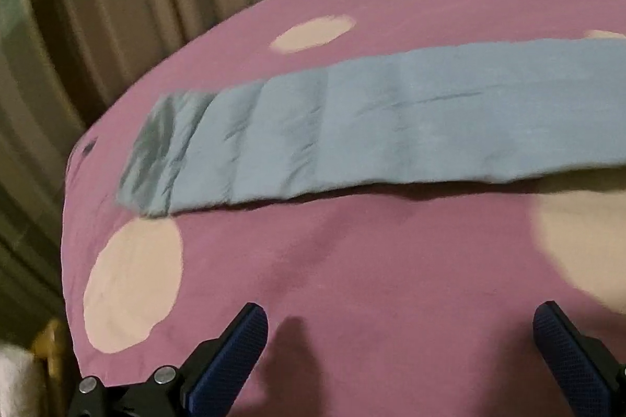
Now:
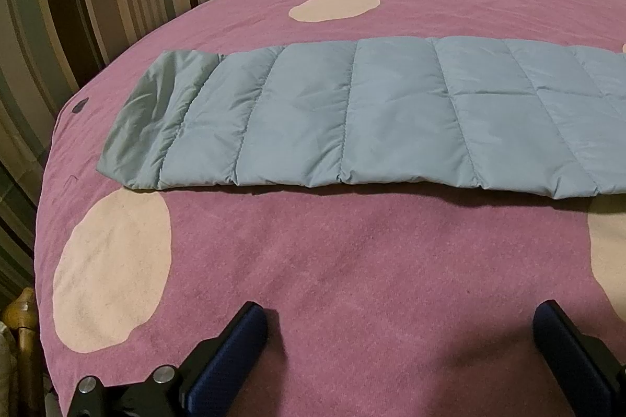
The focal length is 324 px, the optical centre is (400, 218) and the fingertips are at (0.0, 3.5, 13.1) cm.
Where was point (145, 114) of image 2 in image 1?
[151, 152]
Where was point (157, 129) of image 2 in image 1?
[164, 164]
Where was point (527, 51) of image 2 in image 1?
[479, 53]
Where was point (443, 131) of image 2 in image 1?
[395, 138]
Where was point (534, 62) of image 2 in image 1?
[485, 62]
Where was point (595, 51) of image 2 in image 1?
[553, 42]
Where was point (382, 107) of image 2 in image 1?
[346, 123]
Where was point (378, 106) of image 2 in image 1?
[342, 123]
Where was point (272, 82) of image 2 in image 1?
[257, 113]
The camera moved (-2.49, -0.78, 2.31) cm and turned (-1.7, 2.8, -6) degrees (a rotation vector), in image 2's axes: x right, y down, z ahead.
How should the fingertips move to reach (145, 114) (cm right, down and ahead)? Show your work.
In image 1: (151, 152)
Lens distortion: large, but it has little effect on this depth
With the camera's turn undone = (151, 152) rotated by (1.7, -2.8, 6) degrees = (132, 111)
Disparity in x = 132 - 145 = -13 px
Pixels from centre = 132 - 400 = -268 px
Depth = (focal length × move right - pixels from centre × move ahead) / disparity = (324 × (-2.49) - (-268) × 2.31) / (-13) = (-806.76 - (-619.08)) / (-13) = -187.68 / (-13) = 14.4 cm
Right of the camera ≈ -15.7 cm
Down from the camera ≈ -6.4 cm
From the fingertips = (right, down, depth) - fingertips = (-15.7, -6.4, 14.4) - (0.0, 3.5, 13.1) = (-15.7, -9.9, 1.3) cm
Is that point where the fingertips would close? no
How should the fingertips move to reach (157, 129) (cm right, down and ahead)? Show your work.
In image 1: (164, 164)
Lens distortion: too large to triangulate
Depth ≈ 15.2 cm
Right of the camera ≈ -15.0 cm
Down from the camera ≈ -5.5 cm
From the fingertips = (right, down, depth) - fingertips = (-15.0, -5.5, 15.2) - (0.0, 3.5, 13.1) = (-15.0, -9.0, 2.1) cm
Is that point where the fingertips would close? no
